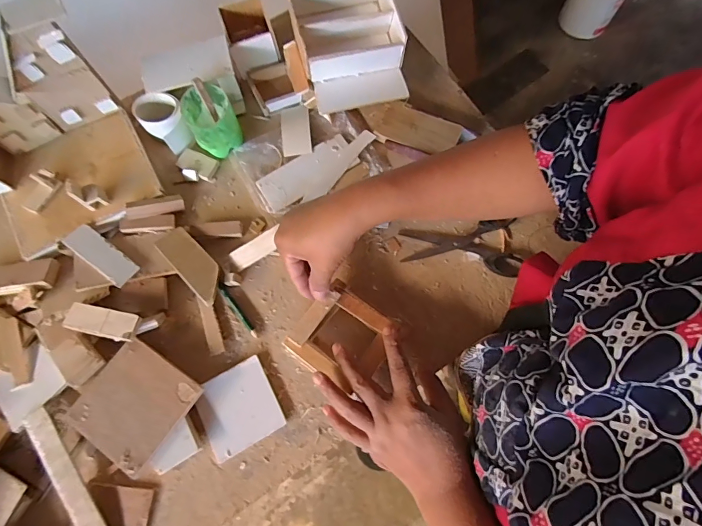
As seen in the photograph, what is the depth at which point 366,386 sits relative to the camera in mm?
385

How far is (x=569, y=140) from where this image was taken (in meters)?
0.315

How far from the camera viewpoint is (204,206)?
50.7 centimetres

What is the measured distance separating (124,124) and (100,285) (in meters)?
0.214

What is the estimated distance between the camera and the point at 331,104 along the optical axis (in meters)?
0.553

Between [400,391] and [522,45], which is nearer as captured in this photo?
[400,391]

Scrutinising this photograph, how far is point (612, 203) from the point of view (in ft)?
1.001

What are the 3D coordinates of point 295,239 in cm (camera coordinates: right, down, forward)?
(-5.2, -2.2, 37.5)

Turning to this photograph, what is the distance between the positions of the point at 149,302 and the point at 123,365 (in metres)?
0.074

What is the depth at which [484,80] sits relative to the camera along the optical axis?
1.544 m

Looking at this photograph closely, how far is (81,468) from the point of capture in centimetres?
40.6

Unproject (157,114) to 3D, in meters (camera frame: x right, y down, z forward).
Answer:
(-0.249, -0.190, 0.513)

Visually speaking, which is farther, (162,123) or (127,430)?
(162,123)

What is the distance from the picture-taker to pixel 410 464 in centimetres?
37.2

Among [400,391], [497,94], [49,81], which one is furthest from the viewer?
[497,94]

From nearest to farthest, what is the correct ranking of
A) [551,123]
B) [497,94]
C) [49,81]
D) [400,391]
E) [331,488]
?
[551,123]
[400,391]
[49,81]
[331,488]
[497,94]

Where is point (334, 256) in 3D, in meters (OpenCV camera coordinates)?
(-0.016, -0.006, 0.370)

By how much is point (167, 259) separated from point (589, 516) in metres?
0.441

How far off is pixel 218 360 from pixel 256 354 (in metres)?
0.044

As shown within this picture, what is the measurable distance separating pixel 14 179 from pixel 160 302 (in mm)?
240

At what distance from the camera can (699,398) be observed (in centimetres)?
19.2

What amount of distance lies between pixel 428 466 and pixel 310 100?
0.450 metres
